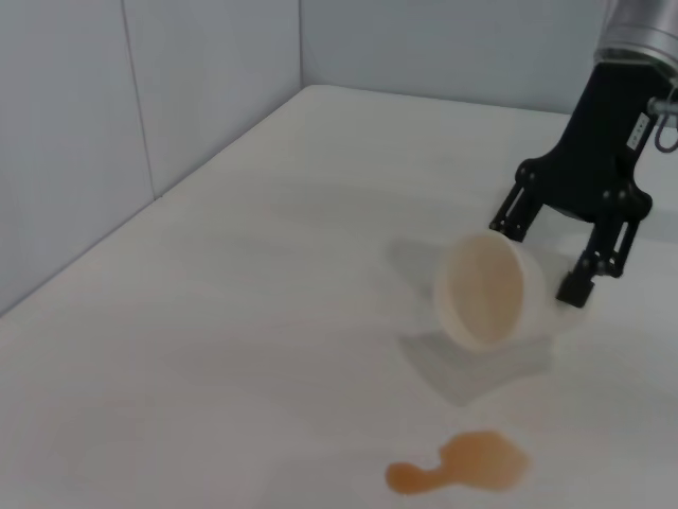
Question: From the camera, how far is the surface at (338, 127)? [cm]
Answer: Approx. 83.0 cm.

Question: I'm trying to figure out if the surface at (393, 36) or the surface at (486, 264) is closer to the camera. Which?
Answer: The surface at (486, 264).

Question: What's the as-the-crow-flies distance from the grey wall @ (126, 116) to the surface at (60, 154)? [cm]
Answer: Approx. 8.8 cm.

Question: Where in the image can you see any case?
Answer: Case not visible.

